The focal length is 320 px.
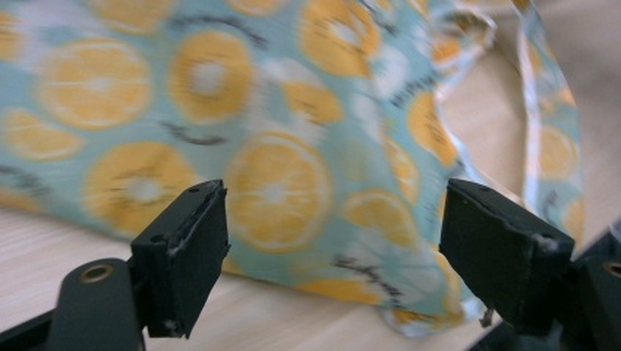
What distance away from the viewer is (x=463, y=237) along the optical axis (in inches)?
3.50

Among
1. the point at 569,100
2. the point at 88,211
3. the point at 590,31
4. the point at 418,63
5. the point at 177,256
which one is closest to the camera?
the point at 177,256

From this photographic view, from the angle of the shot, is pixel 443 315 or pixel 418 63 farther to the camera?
pixel 418 63

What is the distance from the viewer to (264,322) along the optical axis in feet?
0.483

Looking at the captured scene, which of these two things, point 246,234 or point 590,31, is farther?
point 590,31

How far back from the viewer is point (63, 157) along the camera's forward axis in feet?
0.506

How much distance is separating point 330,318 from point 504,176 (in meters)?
0.163

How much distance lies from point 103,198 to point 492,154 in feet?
0.815

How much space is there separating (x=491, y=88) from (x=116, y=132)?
0.912 ft

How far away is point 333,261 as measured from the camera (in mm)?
165

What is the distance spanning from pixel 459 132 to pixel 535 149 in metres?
0.065

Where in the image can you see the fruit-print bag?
(280,146)

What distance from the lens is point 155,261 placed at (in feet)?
0.211

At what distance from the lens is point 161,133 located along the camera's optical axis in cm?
16.9

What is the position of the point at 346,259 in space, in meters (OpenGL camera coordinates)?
(0.019, -0.044, -0.166)

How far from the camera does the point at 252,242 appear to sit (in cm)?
16.0

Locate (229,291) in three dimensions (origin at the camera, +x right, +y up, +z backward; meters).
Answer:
(-0.038, -0.055, -0.149)

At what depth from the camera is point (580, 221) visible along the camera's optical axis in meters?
0.222
